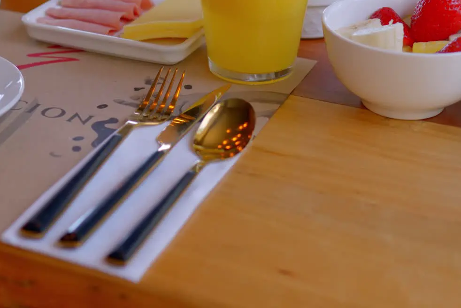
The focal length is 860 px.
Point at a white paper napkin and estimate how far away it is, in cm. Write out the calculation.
Position in the image: (127, 207)
Endpoints: (21, 247), (266, 121)
Size in the image = sqrt((266 - 21)^2 + (247 - 121)^2) = 276 px
True size: about 18.9 cm
Depth = focal length * true size / size in the image = 860 * 18.9 / 276 = 58.9 cm
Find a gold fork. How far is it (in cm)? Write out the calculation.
Position in the image: (105, 151)
Endpoints: (26, 235), (183, 74)
Size in the image = sqrt((183 - 26)^2 + (235 - 74)^2) = 225 px
True size: about 16.1 cm
Depth = focal length * true size / size in the image = 860 * 16.1 / 225 = 61.5 cm
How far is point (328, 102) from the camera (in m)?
0.735
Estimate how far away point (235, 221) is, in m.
0.586
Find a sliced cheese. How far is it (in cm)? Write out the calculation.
Position in the image: (169, 18)
Endpoints: (124, 38), (200, 3)
Size in the image = sqrt((200 - 124)^2 + (38 - 3)^2) = 84 px
True size: about 8.1 cm
Depth = focal length * true size / size in the image = 860 * 8.1 / 84 = 82.9 cm
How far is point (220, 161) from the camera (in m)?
0.642
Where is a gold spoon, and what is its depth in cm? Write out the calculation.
Position in the image: (208, 149)
Endpoints: (114, 263), (249, 103)
Size in the image = sqrt((249 - 114)^2 + (263 - 103)^2) = 209 px
True size: about 15.8 cm
Depth = focal length * true size / size in the image = 860 * 15.8 / 209 = 65.0 cm
